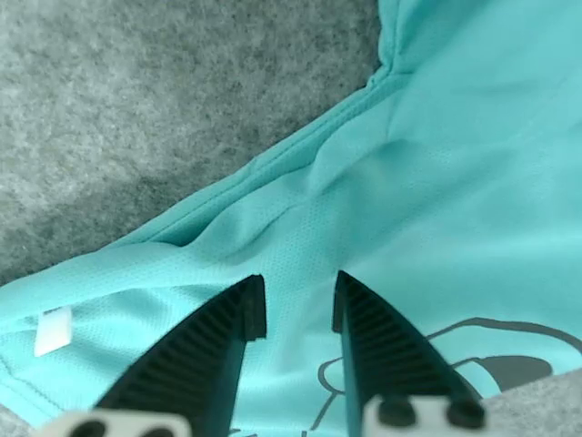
Say how far the small white tag at (55, 322) is from the teal shirt at (433, 187). -> 5 inches
